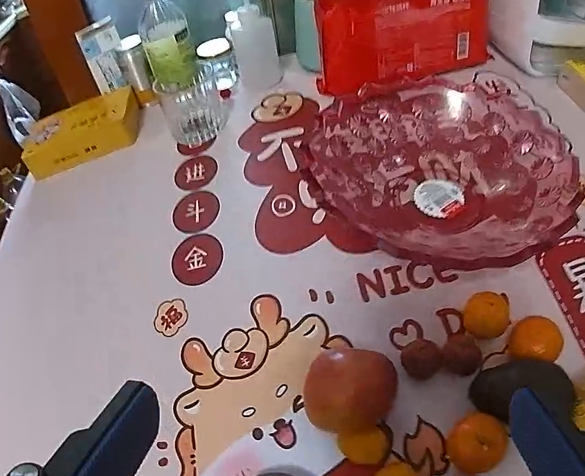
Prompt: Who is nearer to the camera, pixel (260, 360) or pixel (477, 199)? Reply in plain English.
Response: Pixel (260, 360) is the nearer one.

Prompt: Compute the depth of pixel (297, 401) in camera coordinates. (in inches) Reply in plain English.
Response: About 12.6 inches.

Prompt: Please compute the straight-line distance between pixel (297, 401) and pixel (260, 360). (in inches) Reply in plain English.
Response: It's about 1.9 inches.

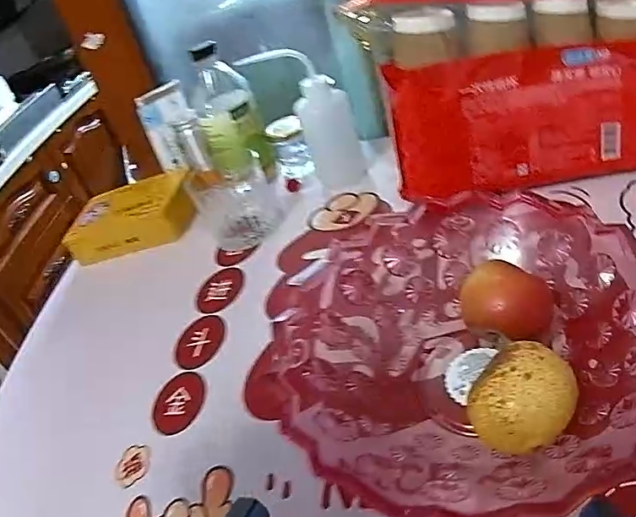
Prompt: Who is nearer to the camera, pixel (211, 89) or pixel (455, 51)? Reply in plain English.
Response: Pixel (455, 51) is the nearer one.

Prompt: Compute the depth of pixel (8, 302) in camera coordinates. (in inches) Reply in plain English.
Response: About 49.4 inches.

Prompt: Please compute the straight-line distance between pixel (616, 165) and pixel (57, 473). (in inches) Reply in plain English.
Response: It's about 25.2 inches.

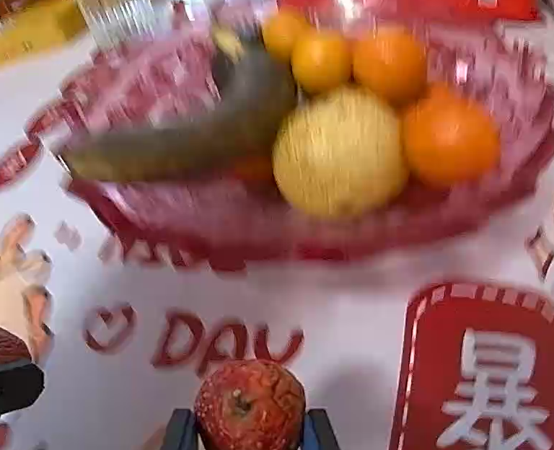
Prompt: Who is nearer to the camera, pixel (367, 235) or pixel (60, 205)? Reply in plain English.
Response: Pixel (367, 235) is the nearer one.

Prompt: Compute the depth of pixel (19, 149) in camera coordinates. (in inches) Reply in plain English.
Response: About 14.0 inches.

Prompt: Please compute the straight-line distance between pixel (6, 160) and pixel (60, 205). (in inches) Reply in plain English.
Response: It's about 4.8 inches.

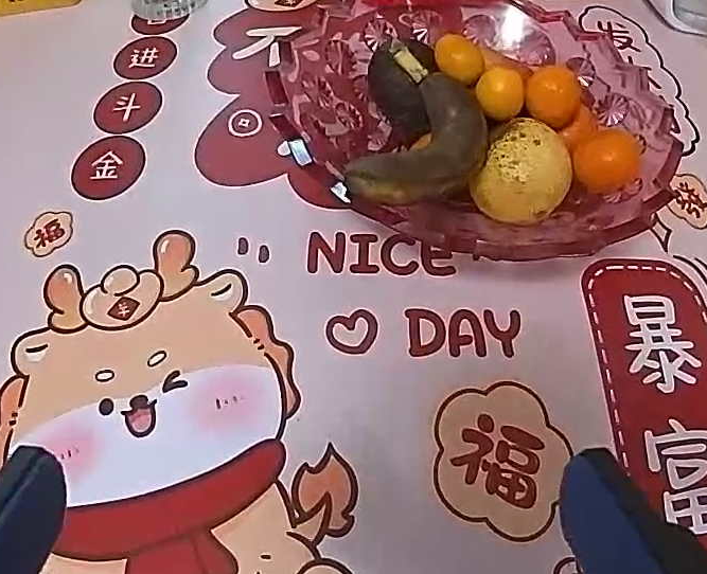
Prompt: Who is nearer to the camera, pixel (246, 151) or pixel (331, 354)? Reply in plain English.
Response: Pixel (331, 354) is the nearer one.

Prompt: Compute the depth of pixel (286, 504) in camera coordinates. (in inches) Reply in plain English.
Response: About 12.5 inches.

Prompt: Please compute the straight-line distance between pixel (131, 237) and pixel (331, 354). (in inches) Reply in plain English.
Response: It's about 6.1 inches.

